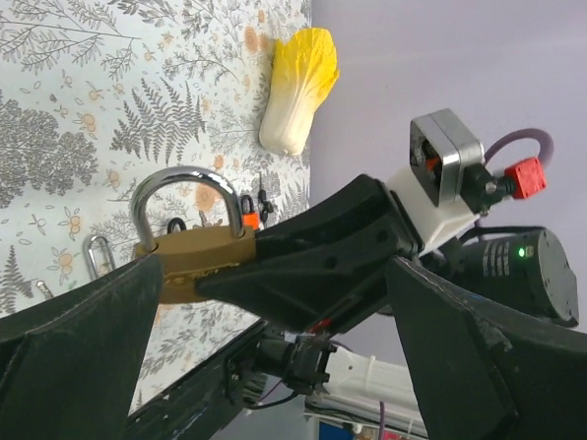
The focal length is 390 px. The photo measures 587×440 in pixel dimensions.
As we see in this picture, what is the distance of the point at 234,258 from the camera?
0.731 ft

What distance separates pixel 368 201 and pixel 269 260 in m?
0.070

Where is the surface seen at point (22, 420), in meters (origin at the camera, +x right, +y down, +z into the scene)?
(-0.050, 0.037, 0.068)

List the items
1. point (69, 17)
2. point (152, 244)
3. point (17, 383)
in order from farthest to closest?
1. point (69, 17)
2. point (152, 244)
3. point (17, 383)

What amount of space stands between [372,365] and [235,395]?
0.747 ft

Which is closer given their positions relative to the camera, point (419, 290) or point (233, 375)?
point (419, 290)

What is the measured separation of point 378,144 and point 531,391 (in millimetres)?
791

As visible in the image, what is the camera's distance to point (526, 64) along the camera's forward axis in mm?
699

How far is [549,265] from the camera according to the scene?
0.785 ft

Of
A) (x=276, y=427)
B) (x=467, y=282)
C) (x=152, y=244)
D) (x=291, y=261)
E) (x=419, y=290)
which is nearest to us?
(x=419, y=290)

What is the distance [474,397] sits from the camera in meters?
0.087

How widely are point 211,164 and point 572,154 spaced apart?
627mm

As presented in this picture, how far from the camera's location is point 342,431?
102.14 inches

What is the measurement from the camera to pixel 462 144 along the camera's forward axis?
0.654 ft

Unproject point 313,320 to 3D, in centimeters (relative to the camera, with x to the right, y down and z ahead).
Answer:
(1.3, 6.5, 25.0)

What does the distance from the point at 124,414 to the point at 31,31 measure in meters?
0.324

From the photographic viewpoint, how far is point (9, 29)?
0.285 meters

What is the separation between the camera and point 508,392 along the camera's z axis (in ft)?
0.244

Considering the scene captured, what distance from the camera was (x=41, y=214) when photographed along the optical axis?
319 mm

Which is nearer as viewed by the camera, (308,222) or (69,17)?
(308,222)

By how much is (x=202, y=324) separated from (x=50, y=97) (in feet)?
1.130

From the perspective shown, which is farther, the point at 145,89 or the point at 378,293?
the point at 145,89

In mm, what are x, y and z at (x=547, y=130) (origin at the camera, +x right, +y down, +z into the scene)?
(453, -160, 701)
